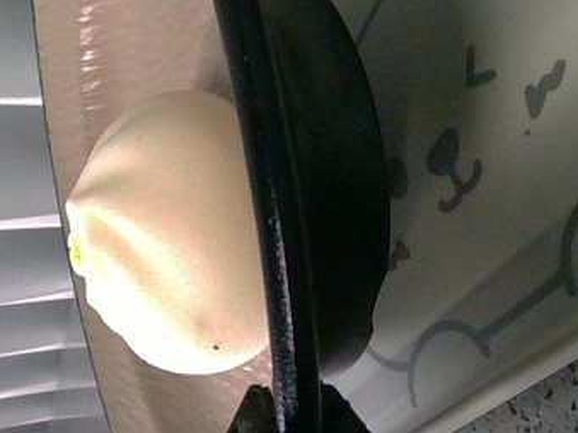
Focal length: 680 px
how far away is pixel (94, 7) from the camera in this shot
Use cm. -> The camera is 21.9 centimetres from pixel (94, 7).
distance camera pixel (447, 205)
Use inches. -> 5.6 inches or so.
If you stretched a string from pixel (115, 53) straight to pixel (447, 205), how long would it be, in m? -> ~0.128 metres
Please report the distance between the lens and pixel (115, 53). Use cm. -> 21.9 centimetres or so.
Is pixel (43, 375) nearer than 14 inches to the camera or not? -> no
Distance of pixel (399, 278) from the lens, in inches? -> It's roughly 6.3 inches from the lens.
